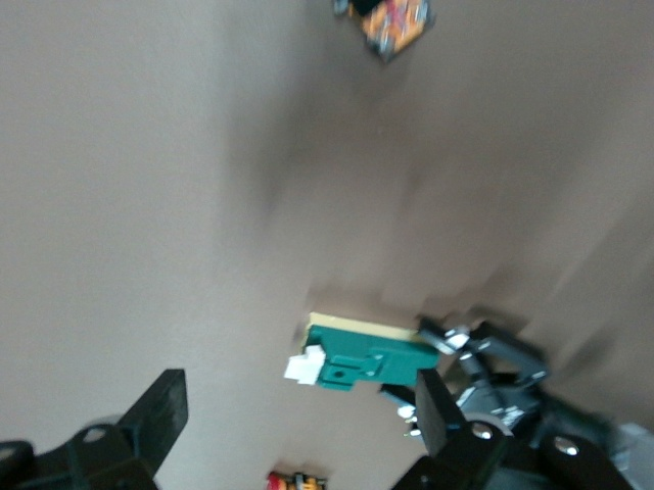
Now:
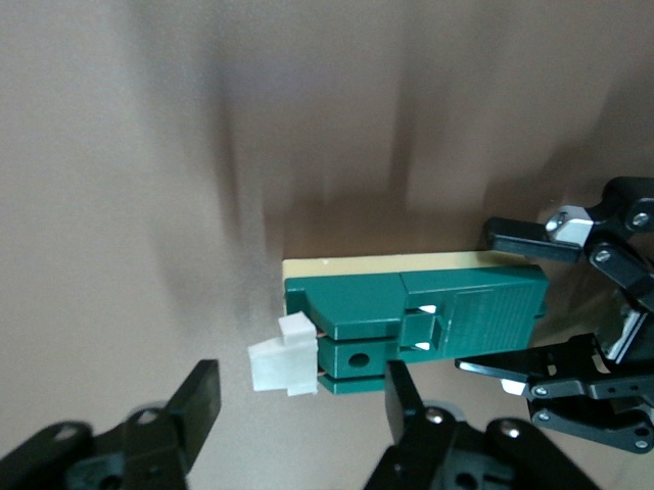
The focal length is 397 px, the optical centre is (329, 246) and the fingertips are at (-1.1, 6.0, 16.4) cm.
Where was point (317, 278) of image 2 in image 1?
[328, 328]
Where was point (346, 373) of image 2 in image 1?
[330, 378]
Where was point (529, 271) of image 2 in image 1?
[432, 350]
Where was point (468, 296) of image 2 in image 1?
[398, 355]
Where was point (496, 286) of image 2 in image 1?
[413, 354]
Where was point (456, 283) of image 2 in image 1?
[395, 347]
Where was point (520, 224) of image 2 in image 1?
[435, 326]
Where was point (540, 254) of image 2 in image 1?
[439, 344]
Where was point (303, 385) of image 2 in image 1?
[308, 380]
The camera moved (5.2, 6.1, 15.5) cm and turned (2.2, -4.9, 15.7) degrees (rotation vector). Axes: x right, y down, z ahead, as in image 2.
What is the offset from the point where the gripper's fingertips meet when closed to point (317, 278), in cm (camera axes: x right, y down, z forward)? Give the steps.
Same point in image 1: (328, 328)
Lens distortion: small
Corrected for the turn = (328, 328) rotated by (-2.2, 4.9, -15.7) degrees = (386, 337)
Disparity in x = 386 - 317 = 69 px
Pixels from centre = 386 - 329 = 57 px
Depth = (focal length * move right - pixels from centre * move ahead) / disparity = (397 * 5.2 - 57 * 15.5) / 69 = (2064.4 - 883.5) / 69 = 1180.9 / 69 = 17.1 cm
Right of the camera = (x - centre x) * depth / focal length = (317 - 329) * 17.1 / 397 = -0.5 cm
Down from the camera = (y - centre y) * depth / focal length = (278 - 246) * 17.1 / 397 = 1.4 cm
Offset = (right, down, depth) - fingertips = (-0.5, 1.4, 17.1) - (-1.1, 6.0, 16.4) = (0.6, -4.6, 0.7) cm
Would the fingertips close on that exact spot? no
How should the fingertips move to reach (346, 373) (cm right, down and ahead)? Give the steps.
Same point in image 1: (330, 378)
Lens distortion: small
Corrected for the turn = (330, 378) rotated by (-2.2, 4.9, -15.7) degrees = (403, 386)
Disparity in x = 403 - 346 = 57 px
Pixels from centre = 403 - 329 = 74 px
Depth = (focal length * move right - pixels from centre * move ahead) / disparity = (397 * 5.2 - 74 * 15.5) / 57 = (2064.4 - 1147) / 57 = 917.4 / 57 = 16.1 cm
Right of the camera = (x - centre x) * depth / focal length = (346 - 329) * 16.1 / 397 = 0.7 cm
Down from the camera = (y - centre y) * depth / focal length = (373 - 246) * 16.1 / 397 = 5.2 cm
Offset = (right, down, depth) - fingertips = (0.7, 5.2, 16.1) - (-1.1, 6.0, 16.4) = (1.8, -0.8, -0.3) cm
Would the fingertips close on that exact spot? yes
